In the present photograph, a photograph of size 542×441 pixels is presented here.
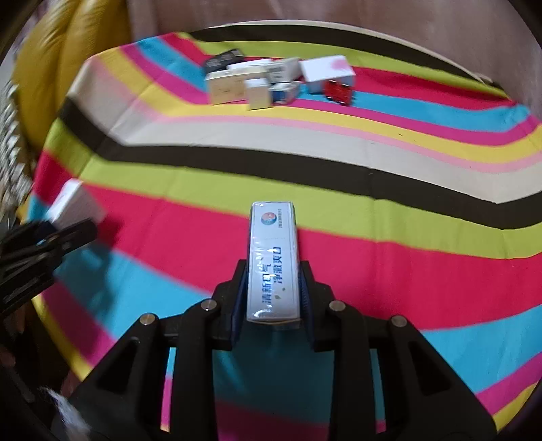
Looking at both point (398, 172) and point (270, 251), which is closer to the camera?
point (270, 251)

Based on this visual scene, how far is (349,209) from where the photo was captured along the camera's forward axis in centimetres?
16.9

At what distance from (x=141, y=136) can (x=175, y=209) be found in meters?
0.190

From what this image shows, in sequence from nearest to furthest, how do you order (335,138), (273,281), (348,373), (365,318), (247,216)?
(348,373) → (365,318) → (273,281) → (247,216) → (335,138)

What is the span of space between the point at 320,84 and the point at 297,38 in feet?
0.470

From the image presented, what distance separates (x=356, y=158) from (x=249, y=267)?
17.3 centimetres

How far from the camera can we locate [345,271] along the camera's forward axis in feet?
0.444

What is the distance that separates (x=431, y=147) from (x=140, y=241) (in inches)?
14.86

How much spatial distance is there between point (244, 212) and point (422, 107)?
0.380 meters

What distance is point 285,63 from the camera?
11.30 inches

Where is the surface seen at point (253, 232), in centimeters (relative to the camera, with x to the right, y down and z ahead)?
(-1.1, 1.0, 12.3)

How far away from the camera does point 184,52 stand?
0.309 m

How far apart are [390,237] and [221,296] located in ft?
0.441

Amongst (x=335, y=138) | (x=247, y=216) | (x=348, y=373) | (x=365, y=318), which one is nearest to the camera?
(x=348, y=373)

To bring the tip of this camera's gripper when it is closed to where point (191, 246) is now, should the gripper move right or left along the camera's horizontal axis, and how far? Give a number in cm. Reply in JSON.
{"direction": "left", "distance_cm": 6.5}

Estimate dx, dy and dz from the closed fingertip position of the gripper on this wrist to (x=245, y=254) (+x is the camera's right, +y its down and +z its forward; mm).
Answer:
(-21, -9, 20)

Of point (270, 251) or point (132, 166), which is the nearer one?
point (270, 251)

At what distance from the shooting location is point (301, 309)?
0.095m

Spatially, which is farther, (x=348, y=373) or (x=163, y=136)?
(x=163, y=136)

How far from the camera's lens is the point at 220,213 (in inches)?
6.84

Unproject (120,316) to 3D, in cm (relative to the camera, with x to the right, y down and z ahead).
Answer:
(-11.7, 7.7, 11.5)

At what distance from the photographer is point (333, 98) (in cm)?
30.4

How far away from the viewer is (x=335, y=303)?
0.078 meters

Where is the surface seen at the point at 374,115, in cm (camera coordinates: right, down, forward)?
(16.2, -15.9, 27.6)

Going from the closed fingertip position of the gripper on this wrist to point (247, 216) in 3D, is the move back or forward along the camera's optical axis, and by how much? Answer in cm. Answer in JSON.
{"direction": "forward", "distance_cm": 4.1}

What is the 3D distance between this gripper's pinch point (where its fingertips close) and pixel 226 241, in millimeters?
49
